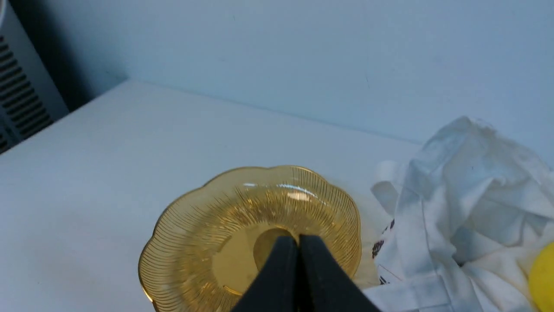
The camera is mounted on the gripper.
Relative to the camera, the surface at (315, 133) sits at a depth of 69.6 cm.
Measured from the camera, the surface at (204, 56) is 78.5 cm away.
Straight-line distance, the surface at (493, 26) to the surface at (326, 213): 29.3 cm.
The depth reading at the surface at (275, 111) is 76.1 cm.
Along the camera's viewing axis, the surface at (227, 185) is 54.7 cm out.
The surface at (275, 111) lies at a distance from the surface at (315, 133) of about 10.9 cm.
